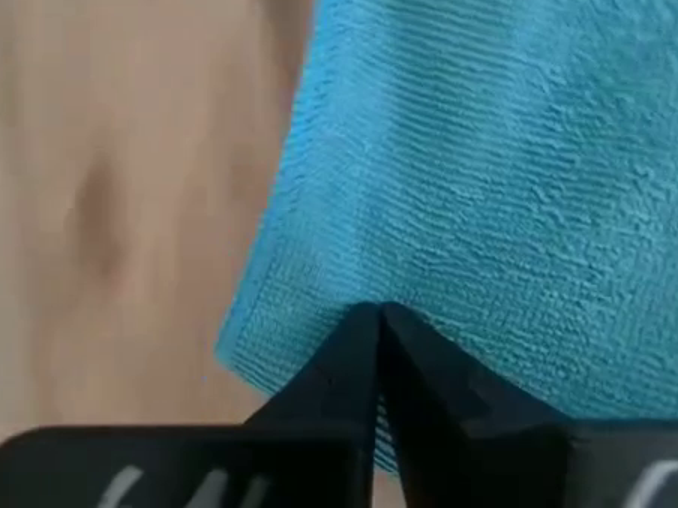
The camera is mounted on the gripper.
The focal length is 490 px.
Query: gripper axis vs the teal towel at (542, 186): inside 0.7 inches? Reply YES or NO.
Result: NO
